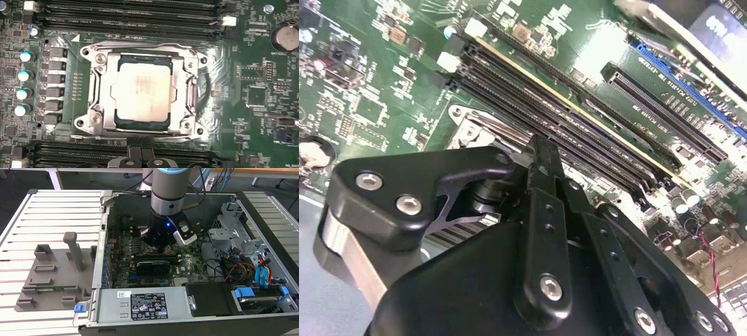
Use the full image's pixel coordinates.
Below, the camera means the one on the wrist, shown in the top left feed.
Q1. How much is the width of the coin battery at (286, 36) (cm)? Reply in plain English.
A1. The true width of the coin battery at (286, 36) is 2.4 centimeters.

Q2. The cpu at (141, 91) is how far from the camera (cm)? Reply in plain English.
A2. The cpu at (141, 91) lies at roughly 17.5 centimeters from the camera.

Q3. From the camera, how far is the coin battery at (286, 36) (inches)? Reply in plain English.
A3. From where the picture was taken, the coin battery at (286, 36) is about 7.2 inches away.

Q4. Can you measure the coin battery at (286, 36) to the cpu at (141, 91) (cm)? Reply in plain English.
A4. The Euclidean distance from the coin battery at (286, 36) to the cpu at (141, 91) measures 12.6 centimeters.

